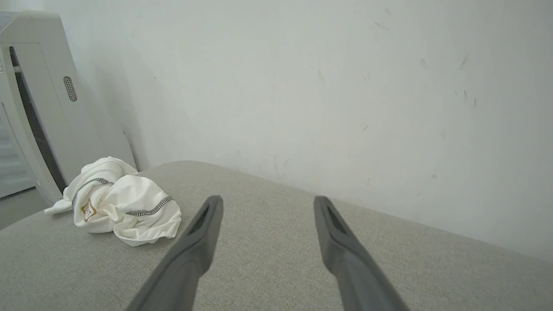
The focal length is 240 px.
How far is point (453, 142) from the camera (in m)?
0.439
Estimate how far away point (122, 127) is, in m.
1.157
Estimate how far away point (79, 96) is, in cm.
86.9
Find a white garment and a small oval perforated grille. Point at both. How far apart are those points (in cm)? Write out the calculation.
White garment: pixel (118, 202), depth ≈ 34.6 cm
Small oval perforated grille: pixel (67, 78), depth ≈ 82.7 cm
Offset across the image ≈ 63.8 cm
Depth offset = 82.7 − 34.6 = 48.1 cm
Distance = √(offset across the image² + depth offset²) = √(63.8² + 48.1²) = 79.9 cm
